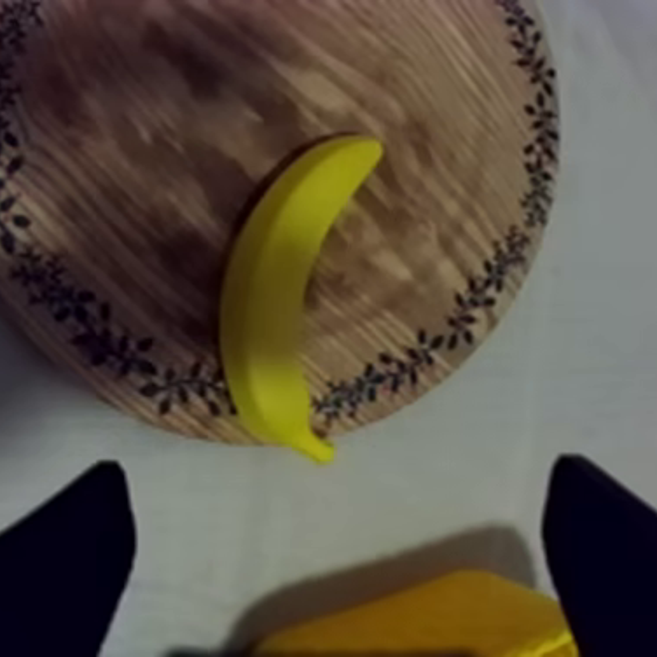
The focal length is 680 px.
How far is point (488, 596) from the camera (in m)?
0.343
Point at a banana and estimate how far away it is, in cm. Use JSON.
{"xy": [276, 297], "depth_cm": 26.5}
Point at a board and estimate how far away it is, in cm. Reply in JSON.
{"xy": [110, 158], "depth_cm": 25.5}
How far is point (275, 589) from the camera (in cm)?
33.1
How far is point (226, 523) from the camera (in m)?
0.311
